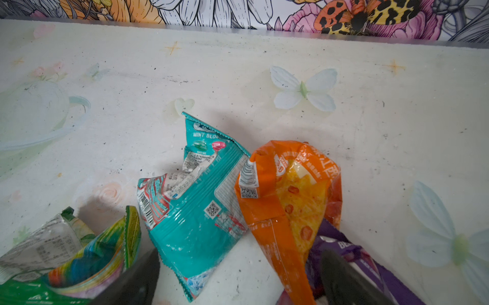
To push the teal packet at (189, 206) away from the orange packet at (287, 187), should I put my hand on the left or right side of the teal packet at (189, 206), as seen from the camera?
Right
Without any mirroring error, which side of the gripper does the green packet at (55, 275) show up on in the camera image, left or right?
Left
Someone told to hand over the right one of the orange packet at (287, 187) and the green packet at (55, 275), as seen in this photo, gives the orange packet at (287, 187). Was that wrong?
No
After rotating the image 180 degrees, would the orange packet at (287, 187) be shown lower than the green packet at (55, 275)?
Yes
